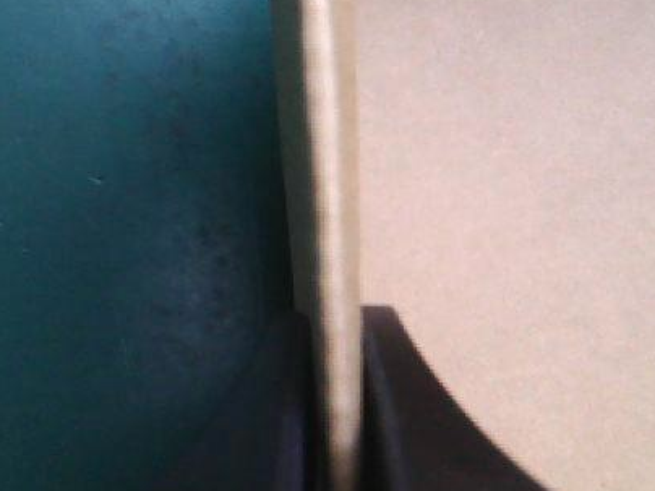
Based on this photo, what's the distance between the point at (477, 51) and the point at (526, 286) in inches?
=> 2.4 in
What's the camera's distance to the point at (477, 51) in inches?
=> 7.3 in
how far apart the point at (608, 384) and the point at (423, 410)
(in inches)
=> 5.7 in
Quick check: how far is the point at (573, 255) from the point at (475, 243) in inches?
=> 1.0 in
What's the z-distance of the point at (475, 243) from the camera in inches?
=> 7.9 in
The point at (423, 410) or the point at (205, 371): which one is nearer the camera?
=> The point at (423, 410)
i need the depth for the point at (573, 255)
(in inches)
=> 8.1 in
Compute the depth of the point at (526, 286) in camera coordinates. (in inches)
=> 8.1 in
